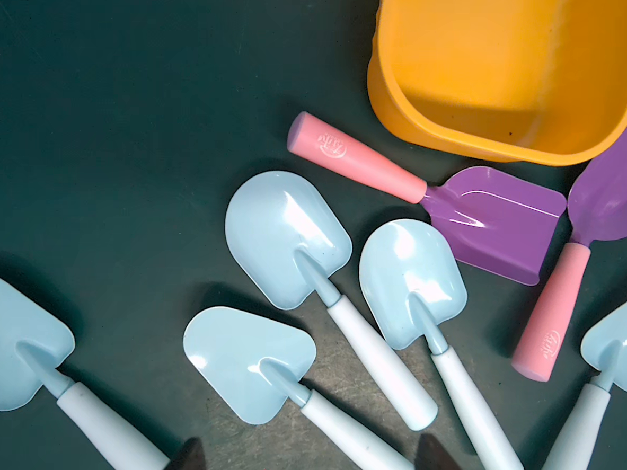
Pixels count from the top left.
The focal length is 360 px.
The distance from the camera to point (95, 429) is 23 cm.
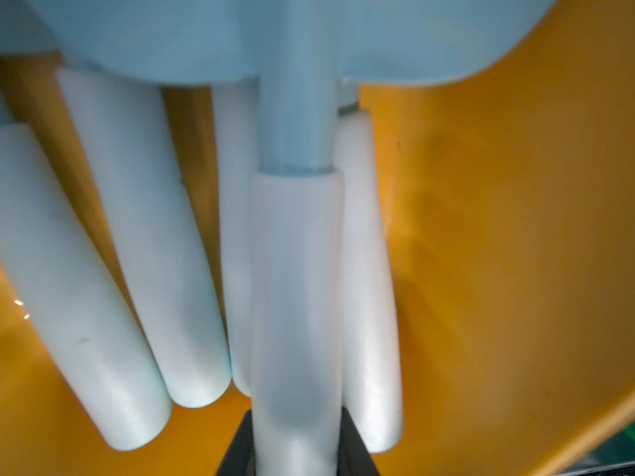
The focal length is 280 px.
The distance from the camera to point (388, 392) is 9 cm.
